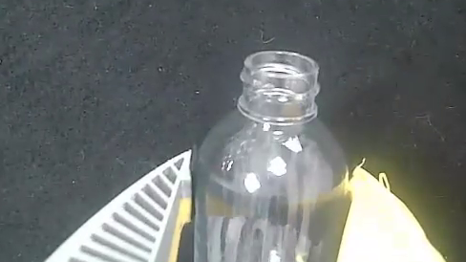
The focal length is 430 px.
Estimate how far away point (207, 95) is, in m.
0.183
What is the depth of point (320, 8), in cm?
17.8
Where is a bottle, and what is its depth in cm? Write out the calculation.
Location: (271, 200)
Edge pixels: (194, 195), (347, 195)
Apparent span = 347 - 194 = 153 px
Actual span ≈ 4.2 cm
Depth = focal length · actual span / apparent span = 430 · 4.2 / 153 = 11.8 cm
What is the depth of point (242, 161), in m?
0.114
